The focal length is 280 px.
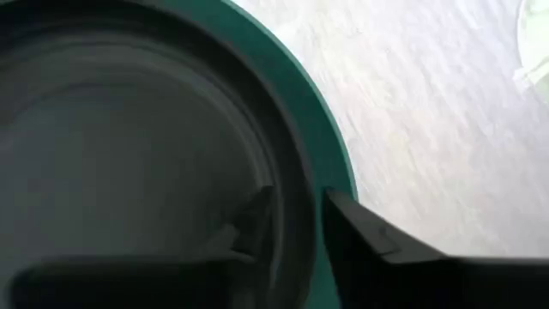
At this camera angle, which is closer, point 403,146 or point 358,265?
point 358,265

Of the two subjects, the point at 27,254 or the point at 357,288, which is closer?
the point at 357,288

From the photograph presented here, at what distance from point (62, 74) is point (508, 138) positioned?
0.950 ft

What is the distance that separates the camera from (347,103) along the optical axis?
0.186 meters

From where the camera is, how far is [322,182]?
140 mm

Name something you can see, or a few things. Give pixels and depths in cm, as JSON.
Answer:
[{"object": "teal plate", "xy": [330, 172], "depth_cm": 13.9}]

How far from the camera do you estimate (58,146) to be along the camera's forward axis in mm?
142

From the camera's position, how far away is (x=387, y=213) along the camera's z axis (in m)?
0.184

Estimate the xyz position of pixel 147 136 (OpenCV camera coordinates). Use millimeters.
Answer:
(-68, -10, 147)

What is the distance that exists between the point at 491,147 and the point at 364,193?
0.104 meters

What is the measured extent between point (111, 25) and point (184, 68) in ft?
0.137

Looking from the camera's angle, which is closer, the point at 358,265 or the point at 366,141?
the point at 358,265

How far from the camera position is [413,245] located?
0.204ft

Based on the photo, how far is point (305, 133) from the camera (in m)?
0.144

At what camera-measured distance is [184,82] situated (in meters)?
0.151

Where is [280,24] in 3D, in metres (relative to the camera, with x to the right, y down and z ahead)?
(0.004, -0.087, 0.183)

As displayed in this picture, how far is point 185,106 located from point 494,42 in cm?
22.9

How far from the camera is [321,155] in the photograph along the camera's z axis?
14.1 cm
